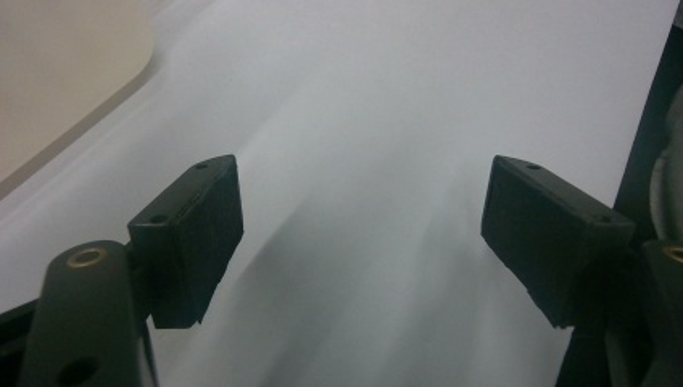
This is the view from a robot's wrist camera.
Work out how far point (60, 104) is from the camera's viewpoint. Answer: approx. 122mm
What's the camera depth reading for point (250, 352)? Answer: approx. 101mm
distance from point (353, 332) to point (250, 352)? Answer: approx. 31mm
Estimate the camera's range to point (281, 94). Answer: approx. 147mm
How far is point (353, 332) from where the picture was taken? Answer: approx. 104mm
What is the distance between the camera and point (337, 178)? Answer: approx. 128mm
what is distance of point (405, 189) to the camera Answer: approx. 126mm
